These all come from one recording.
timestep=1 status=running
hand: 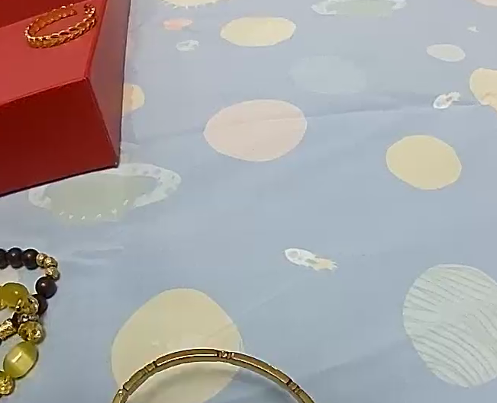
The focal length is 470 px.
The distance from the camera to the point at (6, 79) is 293 mm.
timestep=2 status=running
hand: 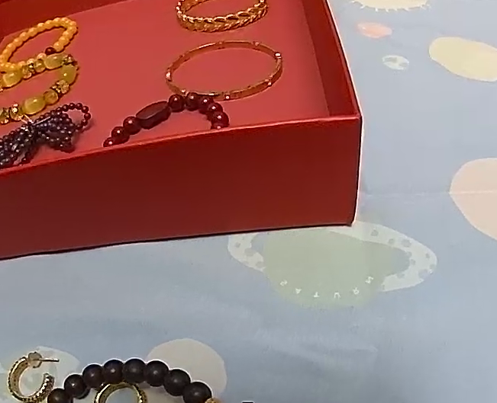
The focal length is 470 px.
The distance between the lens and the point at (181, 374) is 135 mm.
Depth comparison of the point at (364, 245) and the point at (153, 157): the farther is the point at (364, 245).
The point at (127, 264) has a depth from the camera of 171 mm.
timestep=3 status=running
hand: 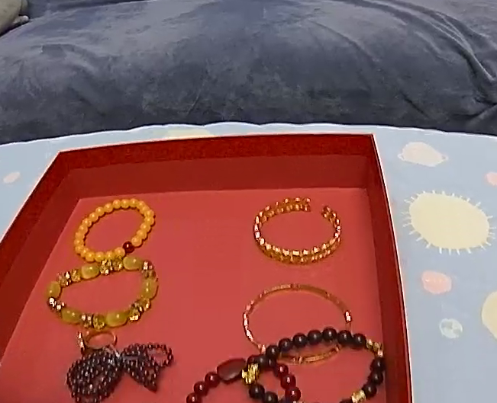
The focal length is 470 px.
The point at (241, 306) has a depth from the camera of 275 mm.
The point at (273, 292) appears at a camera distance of 279 mm.
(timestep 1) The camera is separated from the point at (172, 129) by 231 mm.
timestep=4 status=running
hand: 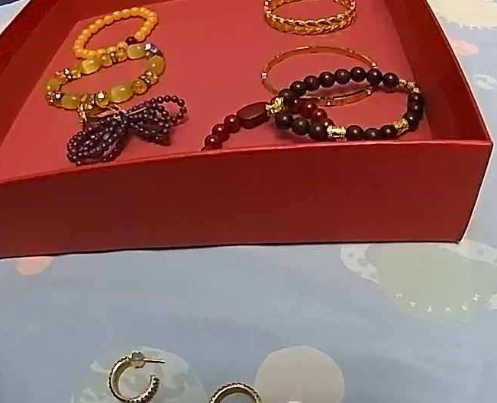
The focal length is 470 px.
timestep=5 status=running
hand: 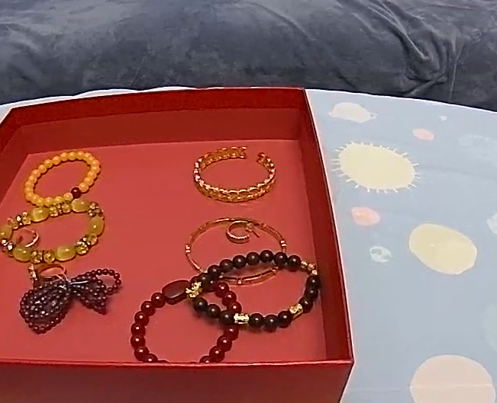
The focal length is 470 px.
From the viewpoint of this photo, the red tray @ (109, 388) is 188 mm away.
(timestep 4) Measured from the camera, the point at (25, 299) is 179 mm away.
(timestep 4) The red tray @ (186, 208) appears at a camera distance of 162 mm.
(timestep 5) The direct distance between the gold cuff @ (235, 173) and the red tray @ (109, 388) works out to 197 mm.
